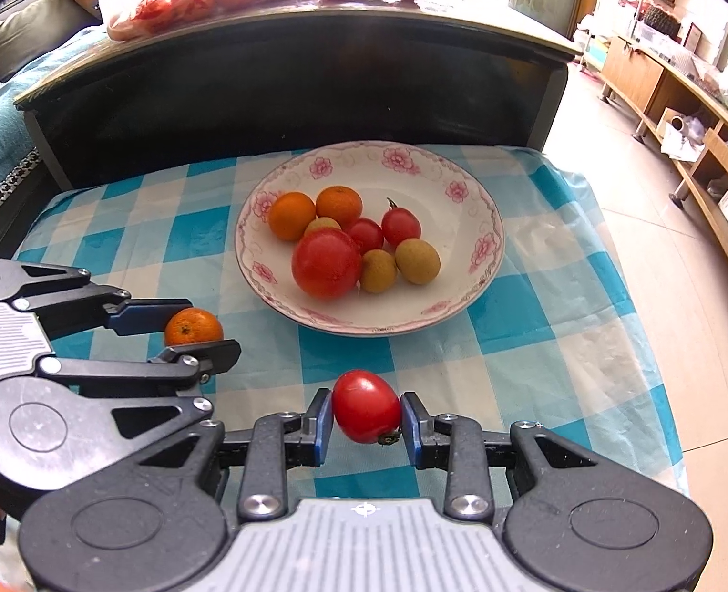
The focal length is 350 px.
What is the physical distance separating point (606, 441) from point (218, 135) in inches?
16.43

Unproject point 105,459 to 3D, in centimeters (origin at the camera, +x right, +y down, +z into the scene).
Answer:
(-6.9, 4.2, 6.9)

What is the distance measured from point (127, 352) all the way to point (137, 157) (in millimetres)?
233

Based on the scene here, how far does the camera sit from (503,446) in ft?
0.280

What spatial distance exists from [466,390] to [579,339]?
93 millimetres

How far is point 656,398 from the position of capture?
0.173 m

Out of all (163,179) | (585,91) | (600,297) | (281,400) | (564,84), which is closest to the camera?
(281,400)

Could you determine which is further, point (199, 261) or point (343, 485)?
point (199, 261)

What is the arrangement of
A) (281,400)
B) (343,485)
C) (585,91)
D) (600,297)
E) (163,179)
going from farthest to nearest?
1. (585,91)
2. (163,179)
3. (600,297)
4. (281,400)
5. (343,485)

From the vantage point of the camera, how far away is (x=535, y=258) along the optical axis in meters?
0.254

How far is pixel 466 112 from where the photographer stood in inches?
12.00

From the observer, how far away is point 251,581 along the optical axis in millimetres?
36

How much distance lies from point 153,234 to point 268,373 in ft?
0.587

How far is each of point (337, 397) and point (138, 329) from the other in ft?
0.358

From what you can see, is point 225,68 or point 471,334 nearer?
point 471,334

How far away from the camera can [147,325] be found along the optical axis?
0.160 m

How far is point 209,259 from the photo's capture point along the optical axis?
26.1 cm

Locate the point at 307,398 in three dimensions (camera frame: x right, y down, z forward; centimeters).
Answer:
(-3.4, 6.0, 20.2)

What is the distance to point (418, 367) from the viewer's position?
0.694 feet

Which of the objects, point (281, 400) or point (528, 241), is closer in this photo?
point (281, 400)

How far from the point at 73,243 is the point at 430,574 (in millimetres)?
398

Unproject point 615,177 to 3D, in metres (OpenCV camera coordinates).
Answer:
(0.757, -0.373, 0.838)

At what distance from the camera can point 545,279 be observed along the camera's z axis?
0.797ft
